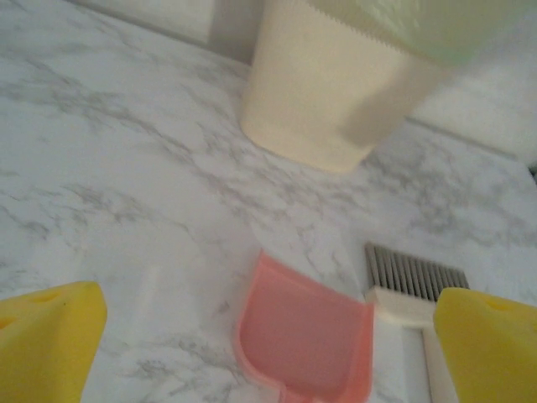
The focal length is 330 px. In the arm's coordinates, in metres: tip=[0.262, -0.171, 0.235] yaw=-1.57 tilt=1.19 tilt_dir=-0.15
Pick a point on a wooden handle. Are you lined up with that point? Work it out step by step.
Wooden handle: pixel (440, 384)
Going straight down, the gripper lands at: (170, 391)
Error right in the image ≈ 0.284 m
Error up in the image ≈ 0.023 m
Image right, in the arm's axes = (cos(yaw), sin(yaw)) = (cos(-1.57), sin(-1.57)) = (0.001, -1.000)
Image up, in the arm's axes = (-sin(yaw), cos(yaw)) = (1.000, 0.001)
Move = error right · image right + error up · image up = 0.284 · (0.001, -1.000) + 0.023 · (1.000, 0.001) = (0.023, -0.284) m
New position = tip + move = (0.262, -0.171) + (0.023, -0.284) = (0.285, -0.455) m
Distance to move = √(0.023² + (-0.284)²) = 0.285 m
Lined up (within 0.02 m)? 0.285 ≥ 0.02, so no
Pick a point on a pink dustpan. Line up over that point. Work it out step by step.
Pink dustpan: pixel (304, 340)
Going straight down, the gripper lands at: (170, 391)
Error right in the image ≈ 0.123 m
Error up in the image ≈ 0.053 m
Image right, in the arm's axes = (cos(yaw), sin(yaw)) = (cos(-1.57), sin(-1.57)) = (0.001, -1.000)
Image up, in the arm's axes = (-sin(yaw), cos(yaw)) = (1.000, 0.001)
Move = error right · image right + error up · image up = 0.123 · (0.001, -1.000) + 0.053 · (1.000, 0.001) = (0.053, -0.123) m
New position = tip + move = (0.262, -0.171) + (0.053, -0.123) = (0.315, -0.294) m
Distance to move = √(0.053² + (-0.123)²) = 0.134 m
Lined up already (within 0.02 m)? 0.134 ≥ 0.02, so no
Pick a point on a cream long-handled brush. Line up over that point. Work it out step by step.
Cream long-handled brush: pixel (409, 283)
Going straight down, the gripper lands at: (170, 391)
Error right in the image ≈ 0.268 m
Error up in the image ≈ 0.134 m
Image right, in the arm's axes = (cos(yaw), sin(yaw)) = (cos(-1.57), sin(-1.57)) = (0.001, -1.000)
Image up, in the arm's axes = (-sin(yaw), cos(yaw)) = (1.000, 0.001)
Move = error right · image right + error up · image up = 0.268 · (0.001, -1.000) + 0.134 · (1.000, 0.001) = (0.134, -0.268) m
New position = tip + move = (0.262, -0.171) + (0.134, -0.268) = (0.396, -0.439) m
Distance to move = √(0.134² + (-0.268)²) = 0.300 m
Lined up already (within 0.02 m)? 0.300 ≥ 0.02, so no
